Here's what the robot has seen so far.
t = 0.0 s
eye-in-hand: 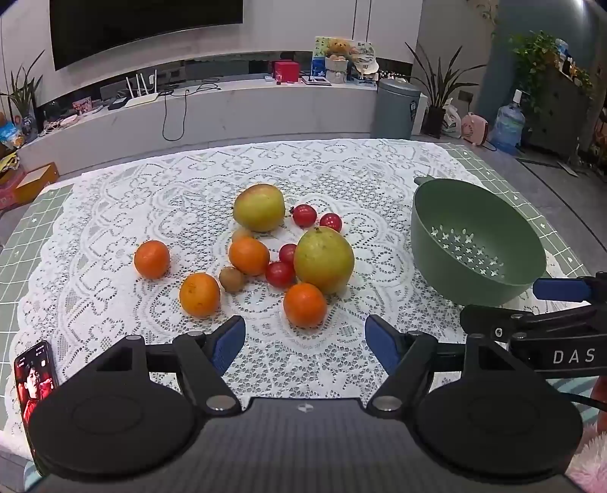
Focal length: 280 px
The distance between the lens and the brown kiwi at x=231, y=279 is 0.300 m.
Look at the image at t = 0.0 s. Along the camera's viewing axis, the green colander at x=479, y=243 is 0.383 m out.
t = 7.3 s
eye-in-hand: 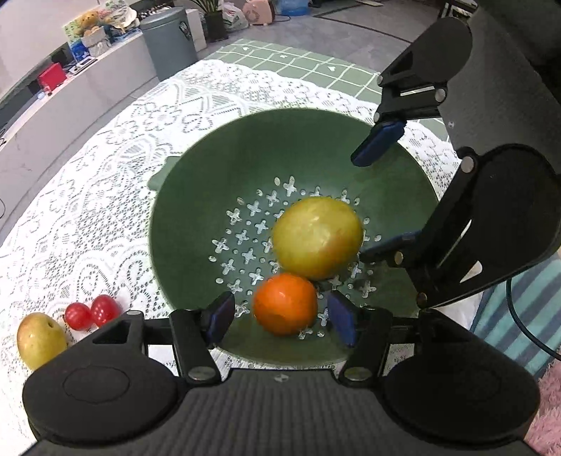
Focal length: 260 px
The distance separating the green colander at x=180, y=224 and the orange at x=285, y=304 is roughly 0.099 m.
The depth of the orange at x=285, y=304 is 0.155 m.
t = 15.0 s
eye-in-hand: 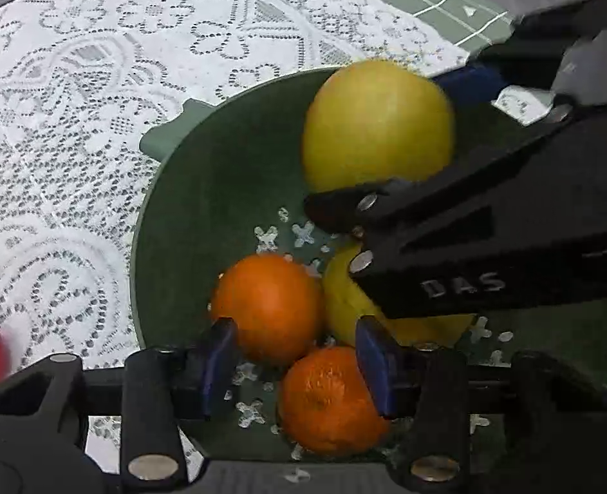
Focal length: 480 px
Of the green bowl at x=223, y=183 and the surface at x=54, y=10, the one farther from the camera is the surface at x=54, y=10.
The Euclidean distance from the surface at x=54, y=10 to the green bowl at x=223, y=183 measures 0.283 m.
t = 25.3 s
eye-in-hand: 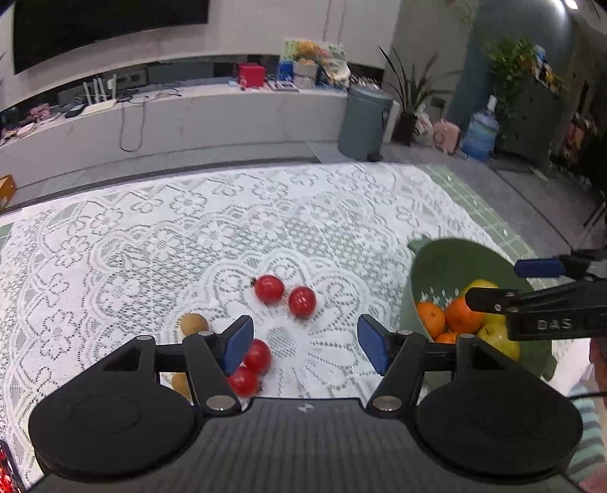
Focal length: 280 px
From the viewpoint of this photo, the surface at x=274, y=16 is 1.187 m away.
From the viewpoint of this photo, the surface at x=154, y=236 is 0.358 m away.
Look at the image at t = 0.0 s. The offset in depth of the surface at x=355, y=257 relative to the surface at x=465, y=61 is -1.239 m.
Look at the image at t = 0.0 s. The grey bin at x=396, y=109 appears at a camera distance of 1.384 m.
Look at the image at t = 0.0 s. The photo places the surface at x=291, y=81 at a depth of 1.466 m.
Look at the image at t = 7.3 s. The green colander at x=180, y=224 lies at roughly 0.191 m from the camera.
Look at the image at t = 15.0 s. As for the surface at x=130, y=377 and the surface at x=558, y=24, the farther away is the surface at x=558, y=24.
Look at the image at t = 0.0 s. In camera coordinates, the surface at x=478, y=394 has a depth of 0.056 m.
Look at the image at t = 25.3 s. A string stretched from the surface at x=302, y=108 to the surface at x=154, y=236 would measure 1.362 m.
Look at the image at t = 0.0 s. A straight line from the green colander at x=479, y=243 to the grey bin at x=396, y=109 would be 1.300 m long.
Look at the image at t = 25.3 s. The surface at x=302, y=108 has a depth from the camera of 1.447 m.
